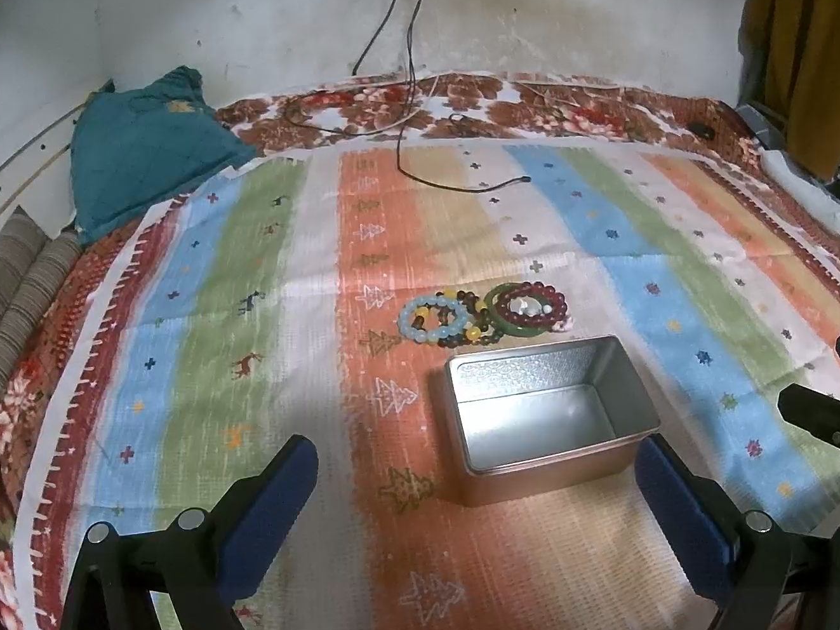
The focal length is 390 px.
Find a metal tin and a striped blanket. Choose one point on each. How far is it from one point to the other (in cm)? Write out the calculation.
Metal tin: at (538, 417), depth ≈ 32.1 cm
Striped blanket: at (242, 320), depth ≈ 36.7 cm
Offset in the image plane ≈ 31.6 cm
Depth offset = 36.7 - 32.1 = 4.6 cm
Total distance = sqrt(offset in the image plane^2 + depth offset^2) = sqrt(31.6^2 + 4.6^2) = 31.9 cm
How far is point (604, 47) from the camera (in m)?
0.903
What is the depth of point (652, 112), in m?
0.940
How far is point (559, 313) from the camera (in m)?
0.413
